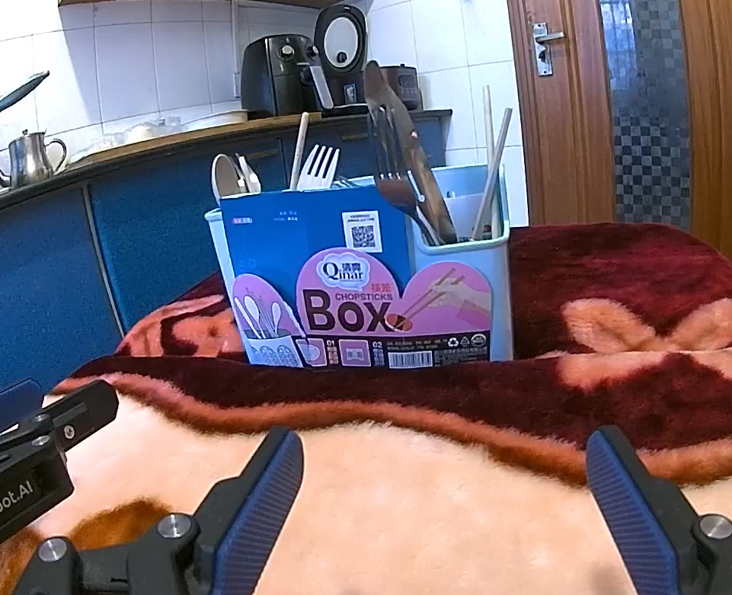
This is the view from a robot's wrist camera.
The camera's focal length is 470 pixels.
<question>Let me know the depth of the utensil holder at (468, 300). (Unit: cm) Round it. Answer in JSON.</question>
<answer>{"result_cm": 26}</answer>
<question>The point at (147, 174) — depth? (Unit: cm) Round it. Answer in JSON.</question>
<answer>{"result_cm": 76}</answer>
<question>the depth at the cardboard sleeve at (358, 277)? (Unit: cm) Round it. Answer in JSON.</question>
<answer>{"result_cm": 26}</answer>
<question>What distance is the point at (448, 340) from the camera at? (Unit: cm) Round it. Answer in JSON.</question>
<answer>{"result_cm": 27}</answer>
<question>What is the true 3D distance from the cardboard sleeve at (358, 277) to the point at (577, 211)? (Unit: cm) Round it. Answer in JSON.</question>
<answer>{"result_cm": 135}</answer>
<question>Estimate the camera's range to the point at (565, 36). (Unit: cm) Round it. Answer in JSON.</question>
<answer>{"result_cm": 119}</answer>
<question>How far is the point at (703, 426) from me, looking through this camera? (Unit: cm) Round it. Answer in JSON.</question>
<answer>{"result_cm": 16}</answer>
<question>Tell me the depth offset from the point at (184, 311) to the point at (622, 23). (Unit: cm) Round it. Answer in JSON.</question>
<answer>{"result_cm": 62}</answer>
